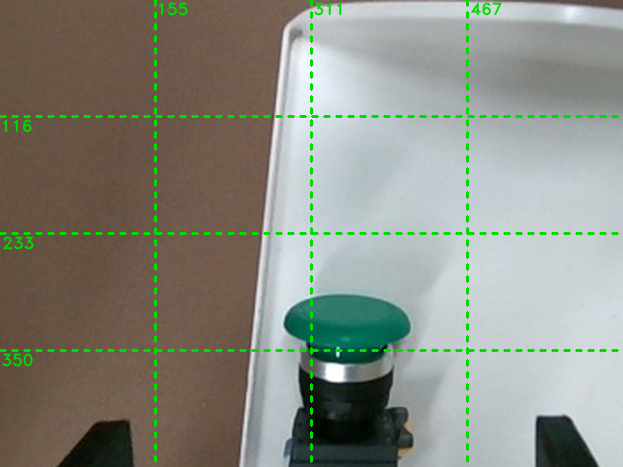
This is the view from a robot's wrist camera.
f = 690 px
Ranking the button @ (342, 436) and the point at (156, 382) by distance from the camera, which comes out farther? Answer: The point at (156, 382).
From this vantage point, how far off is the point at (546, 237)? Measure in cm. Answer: 22 cm.
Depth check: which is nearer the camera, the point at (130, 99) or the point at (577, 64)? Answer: The point at (577, 64).
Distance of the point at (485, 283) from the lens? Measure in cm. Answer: 22 cm.
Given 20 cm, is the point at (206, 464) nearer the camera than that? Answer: No.
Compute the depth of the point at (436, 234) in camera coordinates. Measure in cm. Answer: 22 cm.
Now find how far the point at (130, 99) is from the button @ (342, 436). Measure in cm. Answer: 18 cm.
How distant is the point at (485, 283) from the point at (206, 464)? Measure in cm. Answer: 18 cm.
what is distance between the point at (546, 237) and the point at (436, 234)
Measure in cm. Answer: 4 cm.
